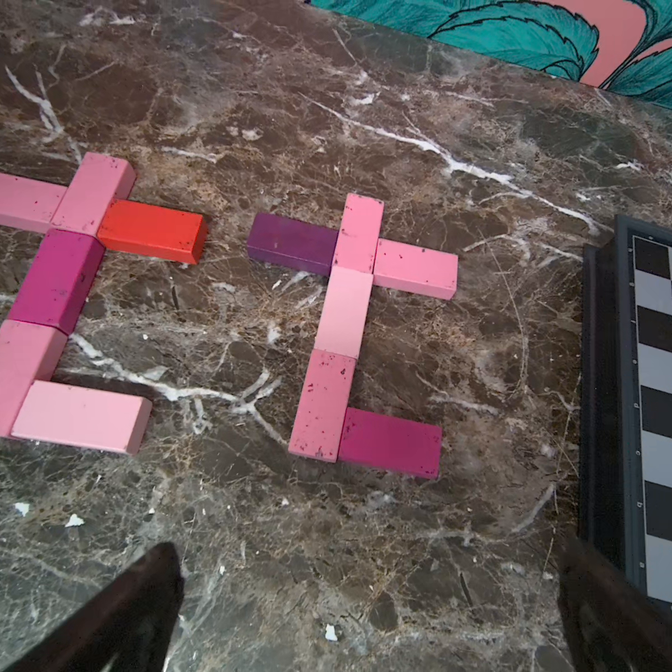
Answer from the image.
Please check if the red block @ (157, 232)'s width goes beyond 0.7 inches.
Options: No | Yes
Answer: Yes
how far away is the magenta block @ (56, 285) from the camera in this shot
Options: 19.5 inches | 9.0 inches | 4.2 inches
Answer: 9.0 inches
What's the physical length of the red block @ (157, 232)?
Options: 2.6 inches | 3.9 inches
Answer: 2.6 inches
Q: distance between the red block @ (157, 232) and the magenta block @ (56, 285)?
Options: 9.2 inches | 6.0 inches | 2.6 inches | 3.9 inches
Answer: 2.6 inches
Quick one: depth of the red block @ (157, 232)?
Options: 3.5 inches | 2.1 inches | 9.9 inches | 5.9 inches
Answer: 9.9 inches
